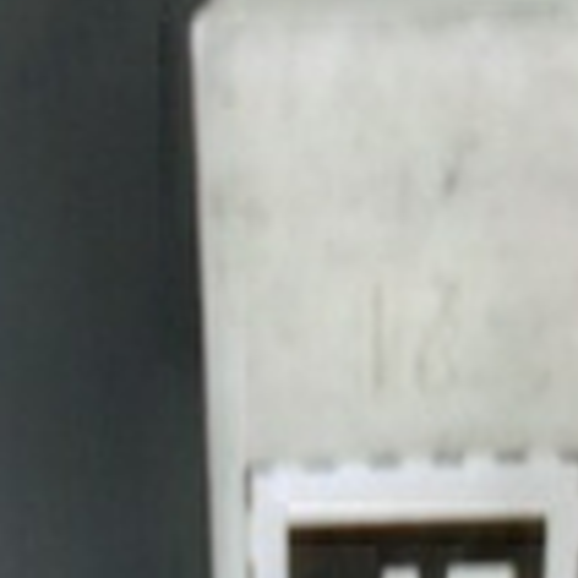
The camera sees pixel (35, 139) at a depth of 5 inches.
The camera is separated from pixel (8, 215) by 5 inches.
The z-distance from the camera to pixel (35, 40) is 5 inches.
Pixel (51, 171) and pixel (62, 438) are 1 inch apart.
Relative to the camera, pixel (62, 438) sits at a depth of 6 inches.
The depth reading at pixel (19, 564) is 6 inches.
